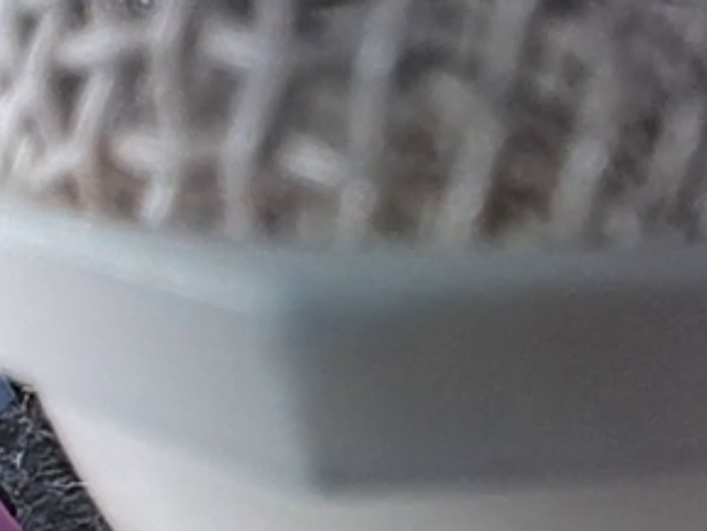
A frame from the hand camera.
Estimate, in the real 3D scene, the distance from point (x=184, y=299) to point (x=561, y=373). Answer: ~20 millimetres
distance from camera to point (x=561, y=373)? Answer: Looks like 41 millimetres.
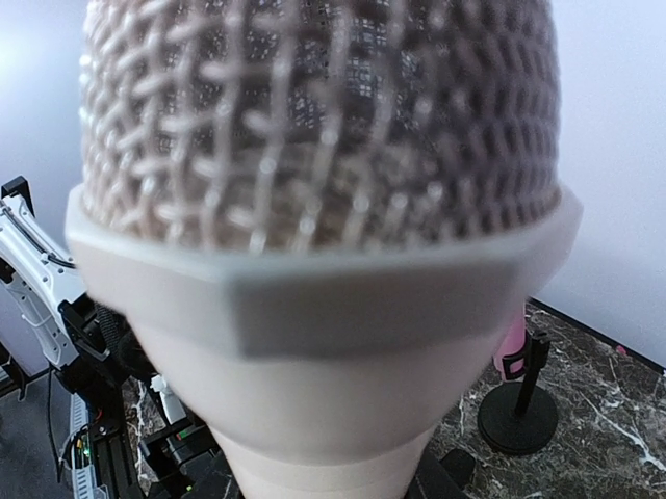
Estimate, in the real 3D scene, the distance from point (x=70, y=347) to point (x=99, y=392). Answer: ~134 millimetres
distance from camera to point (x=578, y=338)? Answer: Looks like 465 millimetres.
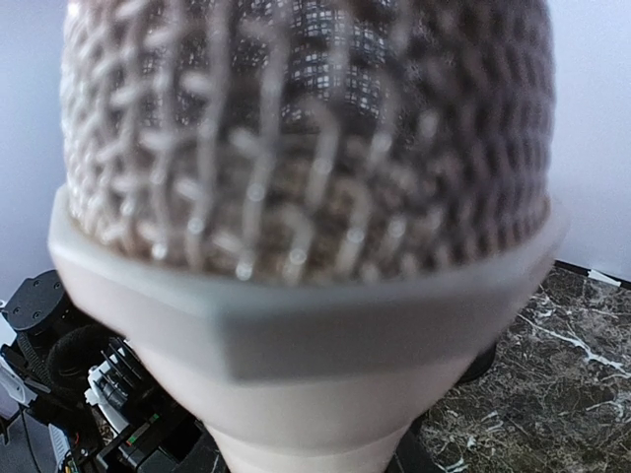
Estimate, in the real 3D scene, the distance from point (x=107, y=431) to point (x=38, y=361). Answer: ~459 millimetres
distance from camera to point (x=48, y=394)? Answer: Looks like 210 millimetres.
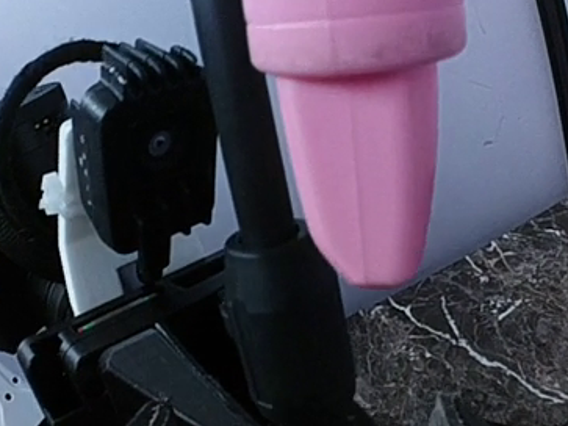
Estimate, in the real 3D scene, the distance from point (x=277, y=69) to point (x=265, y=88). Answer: ~29 millimetres
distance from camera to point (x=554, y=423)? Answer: Looks like 416 millimetres.
